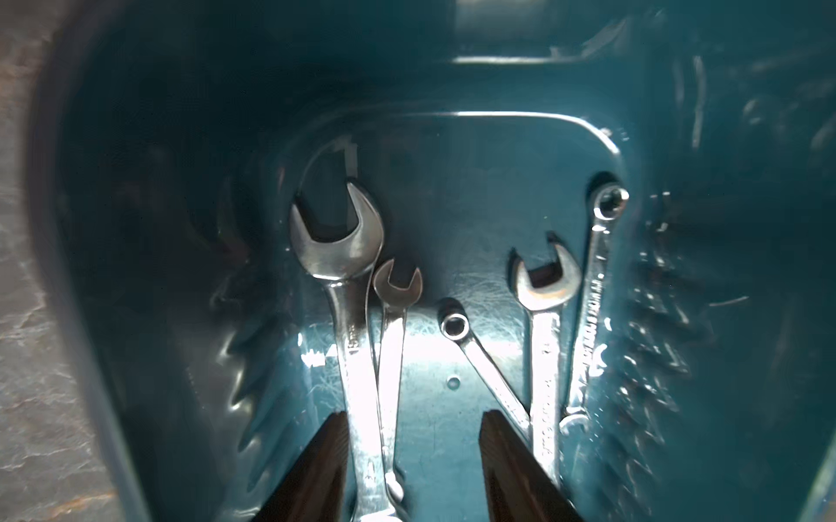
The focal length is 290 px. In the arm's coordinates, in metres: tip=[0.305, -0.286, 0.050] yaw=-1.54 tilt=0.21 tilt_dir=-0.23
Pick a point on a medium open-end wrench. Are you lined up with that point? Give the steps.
Medium open-end wrench: pixel (546, 299)
Going straight down, the gripper lands at: (410, 360)
Gap right in the picture ~ 0.056 m
Gap up in the picture ~ 0.027 m
Picture right, in the arm's axes = (cos(yaw), sin(yaw)) = (cos(-1.54), sin(-1.54)) = (0.031, -1.000)
Picture up, in the arm's axes = (-sin(yaw), cos(yaw)) = (1.000, 0.031)
Move = gap right * picture right + gap up * picture up = 0.056 * (0.031, -1.000) + 0.027 * (1.000, 0.031) = (0.029, -0.055) m
Goal = tip + move = (0.305, -0.286) + (0.029, -0.055) = (0.334, -0.341) m
Distance to move = sqrt(0.029**2 + (-0.055)**2) = 0.062 m
Lined up (within 0.02 m)? 0.062 >= 0.02, so no
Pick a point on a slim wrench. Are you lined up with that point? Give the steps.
Slim wrench: pixel (610, 201)
Going straight down, the gripper lands at: (410, 360)
Gap right in the picture ~ 0.077 m
Gap up in the picture ~ 0.065 m
Picture right, in the arm's axes = (cos(yaw), sin(yaw)) = (cos(-1.54), sin(-1.54)) = (0.031, -1.000)
Picture up, in the arm's axes = (-sin(yaw), cos(yaw)) = (1.000, 0.031)
Move = gap right * picture right + gap up * picture up = 0.077 * (0.031, -1.000) + 0.065 * (1.000, 0.031) = (0.067, -0.075) m
Goal = tip + move = (0.305, -0.286) + (0.067, -0.075) = (0.372, -0.361) m
Distance to move = sqrt(0.067**2 + (-0.075)**2) = 0.101 m
Lined up (within 0.02 m)? 0.101 >= 0.02, so no
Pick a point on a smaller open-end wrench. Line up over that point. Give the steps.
Smaller open-end wrench: pixel (396, 297)
Going straight down, the gripper lands at: (410, 360)
Gap right in the picture ~ -0.005 m
Gap up in the picture ~ 0.029 m
Picture right, in the arm's axes = (cos(yaw), sin(yaw)) = (cos(-1.54), sin(-1.54)) = (0.031, -1.000)
Picture up, in the arm's axes = (-sin(yaw), cos(yaw)) = (1.000, 0.031)
Move = gap right * picture right + gap up * picture up = -0.005 * (0.031, -1.000) + 0.029 * (1.000, 0.031) = (0.029, 0.006) m
Goal = tip + move = (0.305, -0.286) + (0.029, 0.006) = (0.334, -0.280) m
Distance to move = sqrt(0.029**2 + 0.006**2) = 0.030 m
Lined up to begin with (within 0.02 m)? 0.030 >= 0.02, so no
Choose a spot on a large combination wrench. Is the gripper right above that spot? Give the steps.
Large combination wrench: pixel (338, 260)
Going straight down, the gripper lands at: (410, 360)
Gap right in the picture ~ -0.027 m
Gap up in the picture ~ 0.044 m
Picture right, in the arm's axes = (cos(yaw), sin(yaw)) = (cos(-1.54), sin(-1.54)) = (0.031, -1.000)
Picture up, in the arm's axes = (-sin(yaw), cos(yaw)) = (1.000, 0.031)
Move = gap right * picture right + gap up * picture up = -0.027 * (0.031, -1.000) + 0.044 * (1.000, 0.031) = (0.043, 0.028) m
Goal = tip + move = (0.305, -0.286) + (0.043, 0.028) = (0.348, -0.258) m
Distance to move = sqrt(0.043**2 + 0.028**2) = 0.051 m
Lined up (within 0.02 m)? 0.051 >= 0.02, so no
